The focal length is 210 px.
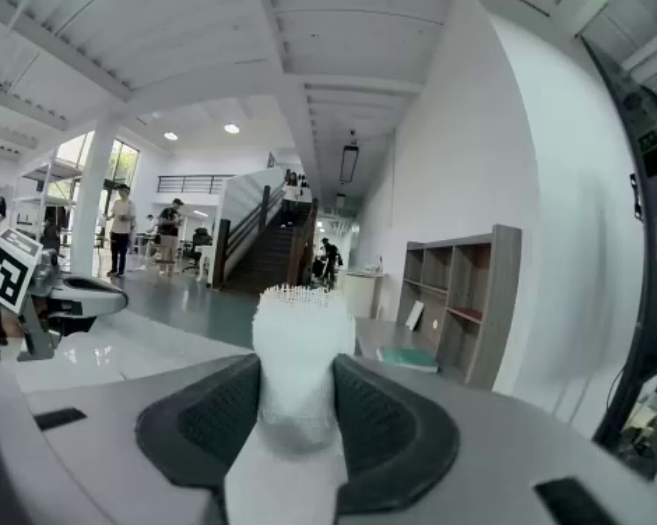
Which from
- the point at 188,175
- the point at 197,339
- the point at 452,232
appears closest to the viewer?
the point at 452,232

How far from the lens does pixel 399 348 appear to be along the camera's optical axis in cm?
99.4

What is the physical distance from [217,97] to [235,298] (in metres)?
2.780

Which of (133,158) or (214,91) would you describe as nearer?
(214,91)

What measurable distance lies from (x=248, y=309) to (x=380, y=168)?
3.037 metres

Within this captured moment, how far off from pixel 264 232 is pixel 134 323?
13.138ft

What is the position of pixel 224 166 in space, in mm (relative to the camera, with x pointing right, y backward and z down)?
(-3389, -6018, -3189)

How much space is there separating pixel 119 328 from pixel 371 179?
4.851 m

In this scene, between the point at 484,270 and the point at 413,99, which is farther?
the point at 413,99

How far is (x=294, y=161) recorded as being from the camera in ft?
21.537

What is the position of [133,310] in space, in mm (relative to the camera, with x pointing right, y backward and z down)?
(-2117, -1716, 569)

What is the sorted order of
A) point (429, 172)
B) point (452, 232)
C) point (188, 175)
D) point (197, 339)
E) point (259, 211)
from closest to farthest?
point (452, 232), point (429, 172), point (197, 339), point (259, 211), point (188, 175)

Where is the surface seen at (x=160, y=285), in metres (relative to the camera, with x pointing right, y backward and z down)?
(-2.835, -2.896, 0.428)

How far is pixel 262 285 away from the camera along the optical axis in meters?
3.776

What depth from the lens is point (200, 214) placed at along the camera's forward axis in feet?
19.367

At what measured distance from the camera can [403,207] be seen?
6.846ft

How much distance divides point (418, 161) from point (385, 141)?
140.0cm

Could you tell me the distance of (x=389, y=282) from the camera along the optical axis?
2.322m

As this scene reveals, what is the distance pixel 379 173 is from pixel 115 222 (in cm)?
491.1

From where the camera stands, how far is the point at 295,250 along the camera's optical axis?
135.44 inches

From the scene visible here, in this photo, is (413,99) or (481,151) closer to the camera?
(481,151)

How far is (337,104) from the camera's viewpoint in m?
2.087

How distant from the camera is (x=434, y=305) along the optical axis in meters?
1.266
